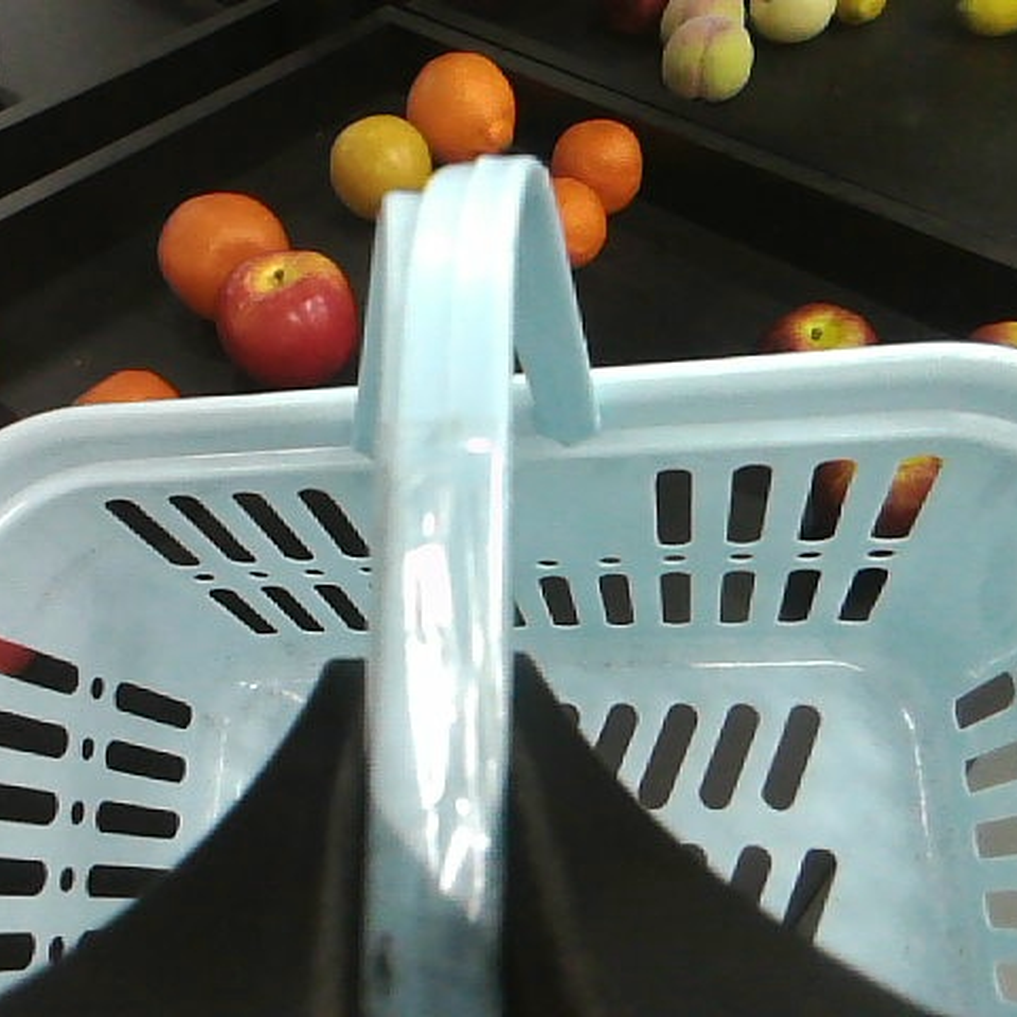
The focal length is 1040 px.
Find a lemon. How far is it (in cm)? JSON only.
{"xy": [378, 157], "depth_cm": 80.8}
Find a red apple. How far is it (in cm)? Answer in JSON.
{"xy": [816, 327], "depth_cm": 65.0}
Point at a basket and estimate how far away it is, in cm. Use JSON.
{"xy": [867, 715], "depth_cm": 31.0}
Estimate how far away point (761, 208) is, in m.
0.810
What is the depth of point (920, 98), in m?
0.964
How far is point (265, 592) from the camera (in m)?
0.309
